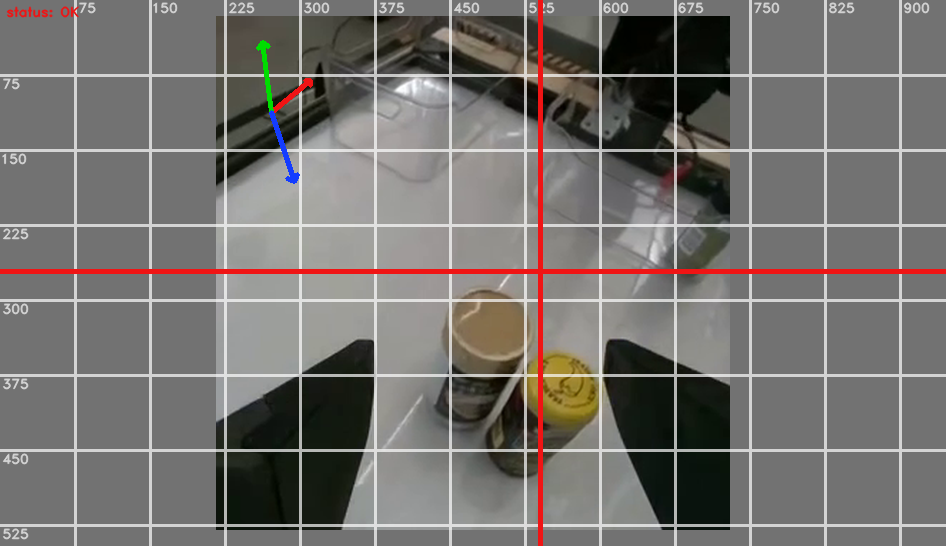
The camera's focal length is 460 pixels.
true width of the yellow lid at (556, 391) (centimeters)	4.7
